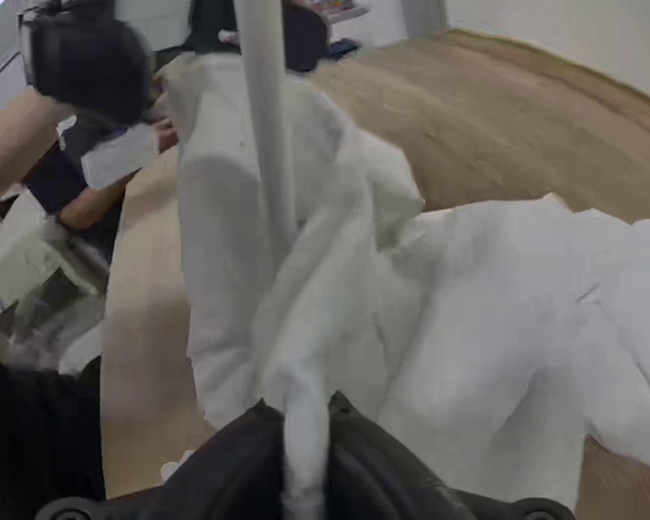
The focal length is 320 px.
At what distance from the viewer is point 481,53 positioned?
15.66 inches

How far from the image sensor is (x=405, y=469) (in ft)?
0.204

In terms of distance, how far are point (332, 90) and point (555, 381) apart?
44.6 cm

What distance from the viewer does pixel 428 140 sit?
0.949ft

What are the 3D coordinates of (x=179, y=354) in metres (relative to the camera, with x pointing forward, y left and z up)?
(0.223, 0.111, -0.073)

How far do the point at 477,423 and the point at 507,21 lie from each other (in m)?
0.588

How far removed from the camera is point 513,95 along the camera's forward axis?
0.304 metres

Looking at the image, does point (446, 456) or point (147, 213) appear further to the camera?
point (147, 213)

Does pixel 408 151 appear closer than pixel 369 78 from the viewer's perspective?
Yes

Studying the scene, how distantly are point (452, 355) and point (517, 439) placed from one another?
0.058 meters

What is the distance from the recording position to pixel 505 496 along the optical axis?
0.111 metres

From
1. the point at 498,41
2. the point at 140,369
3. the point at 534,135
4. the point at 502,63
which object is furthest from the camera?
the point at 498,41

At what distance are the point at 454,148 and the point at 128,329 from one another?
1.139 ft

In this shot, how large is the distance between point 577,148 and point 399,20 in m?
1.714

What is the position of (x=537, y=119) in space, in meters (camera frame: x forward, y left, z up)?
(0.267, -0.224, 0.145)

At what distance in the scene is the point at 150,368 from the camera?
0.727 ft

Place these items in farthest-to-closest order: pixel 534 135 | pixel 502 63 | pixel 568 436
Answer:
pixel 502 63 > pixel 534 135 > pixel 568 436

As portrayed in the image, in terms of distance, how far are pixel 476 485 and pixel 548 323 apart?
92mm

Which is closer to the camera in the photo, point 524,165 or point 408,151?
point 524,165

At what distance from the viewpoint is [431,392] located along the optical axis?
140 millimetres

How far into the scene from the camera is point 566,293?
14.9cm

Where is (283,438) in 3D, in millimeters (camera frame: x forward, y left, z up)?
(79, 11, -49)

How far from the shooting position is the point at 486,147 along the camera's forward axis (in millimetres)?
261
